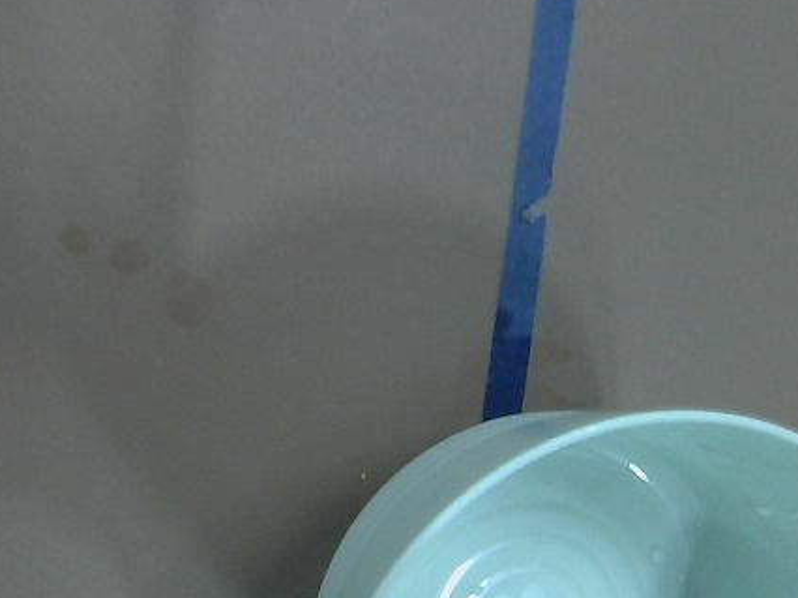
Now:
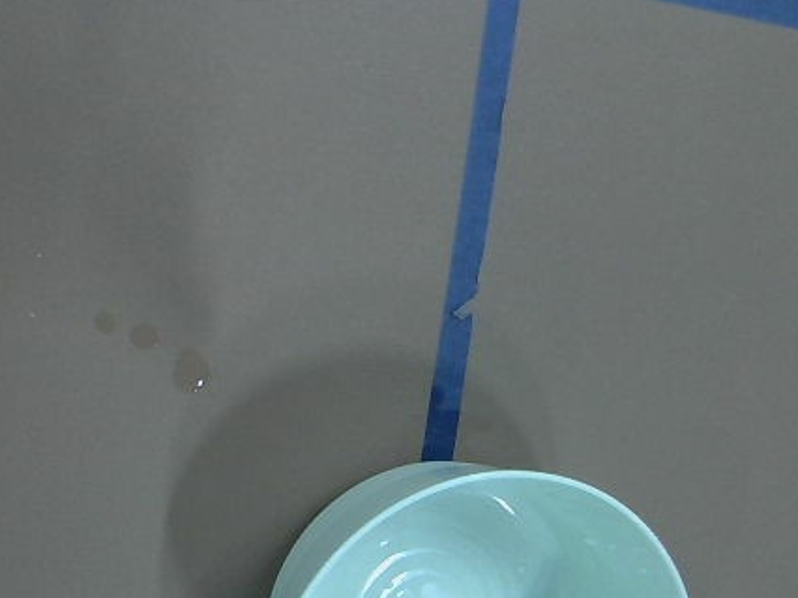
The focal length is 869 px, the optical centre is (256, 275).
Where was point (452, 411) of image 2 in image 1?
[522, 338]
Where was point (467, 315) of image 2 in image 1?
[539, 217]
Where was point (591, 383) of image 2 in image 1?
[694, 297]
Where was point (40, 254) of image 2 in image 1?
out of view
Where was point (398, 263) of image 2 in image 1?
[450, 151]
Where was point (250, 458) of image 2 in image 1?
[270, 407]
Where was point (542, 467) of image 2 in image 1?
[634, 404]
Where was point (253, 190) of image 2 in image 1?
[261, 59]
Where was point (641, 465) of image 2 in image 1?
[755, 397]
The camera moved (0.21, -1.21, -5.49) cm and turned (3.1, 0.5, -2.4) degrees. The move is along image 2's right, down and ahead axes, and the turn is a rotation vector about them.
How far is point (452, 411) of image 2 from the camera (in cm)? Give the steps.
Match in image 1: (522, 338)
Lens distortion: small
Without the rotation = (522, 338) rotated by (-3.1, -0.5, 2.4) degrees = (511, 396)
Parallax in x = 511 - 452 = 59 px
Pixels from centre = 511 - 256 = 255 px
Depth = (focal length * move right - pixels from centre * move ahead) / parallax = (869 * 0.21 - 255 * (-5.49)) / 59 = (182.49 - (-1399.95)) / 59 = 1582.44 / 59 = 26.8 cm
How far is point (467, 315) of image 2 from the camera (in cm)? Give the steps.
Match in image 1: (539, 217)
Lens distortion: small
Without the rotation = (539, 217) rotated by (-3.1, -0.5, 2.4) degrees = (531, 276)
Parallax in x = 531 - 467 = 64 px
Pixels from centre = 531 - 256 = 275 px
Depth = (focal length * move right - pixels from centre * move ahead) / parallax = (869 * 0.21 - 275 * (-5.49)) / 64 = (182.49 - (-1509.75)) / 64 = 1692.24 / 64 = 26.4 cm
